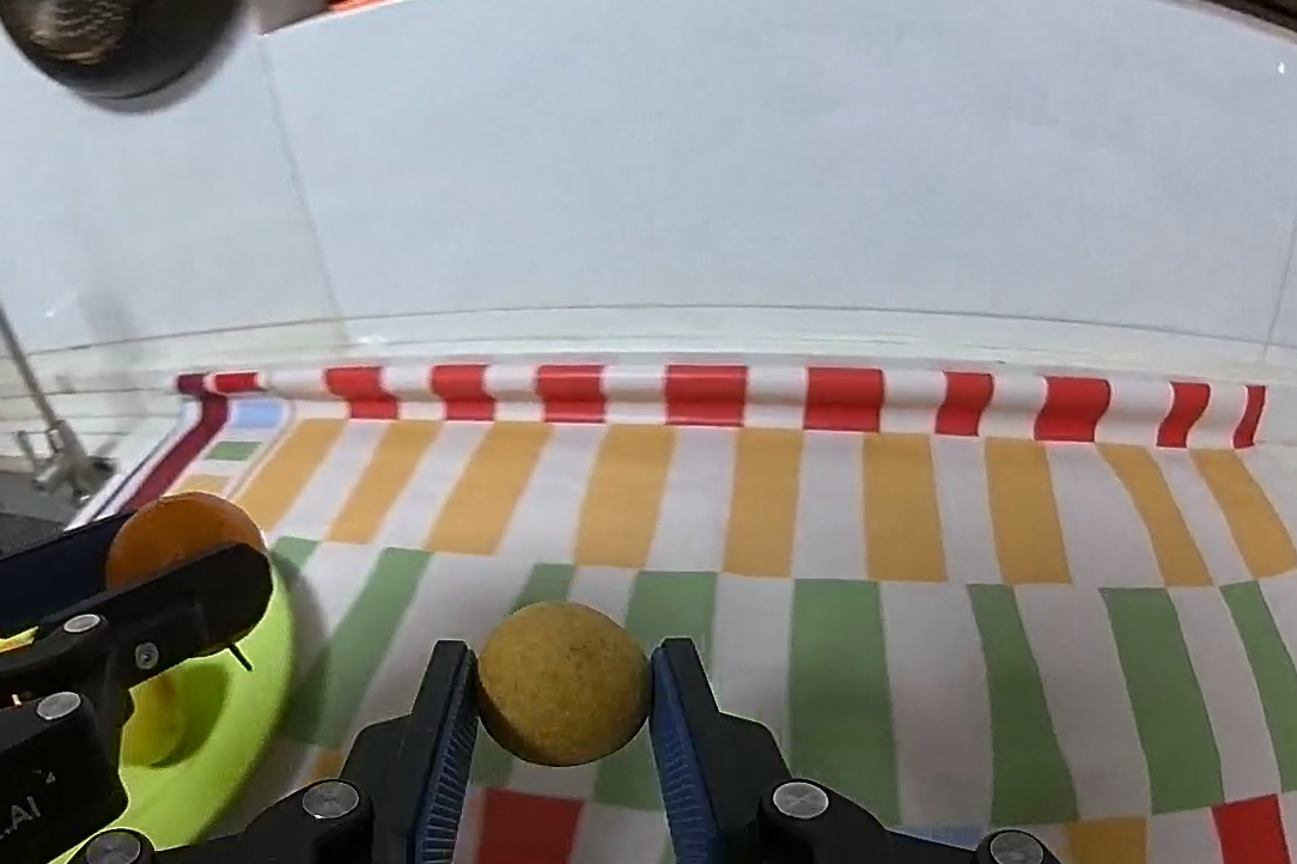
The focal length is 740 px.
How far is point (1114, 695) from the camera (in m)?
0.22
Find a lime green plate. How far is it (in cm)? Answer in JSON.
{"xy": [236, 705], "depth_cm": 27.3}
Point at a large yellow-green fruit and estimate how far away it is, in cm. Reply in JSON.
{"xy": [561, 677], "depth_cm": 11.0}
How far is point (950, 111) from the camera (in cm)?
28.5
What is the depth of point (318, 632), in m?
0.32
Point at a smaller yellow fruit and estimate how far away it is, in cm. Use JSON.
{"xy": [156, 726], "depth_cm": 24.5}
